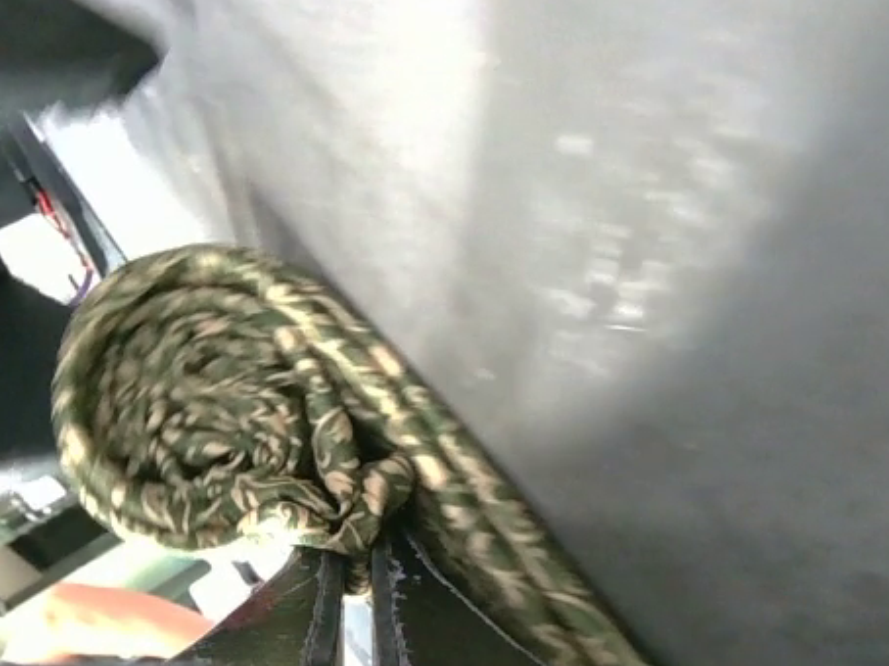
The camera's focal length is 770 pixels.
For alignment with the fabric located at [230, 406], what lateral step should the arm take (centimeters)?
Left: 2.1 centimeters.
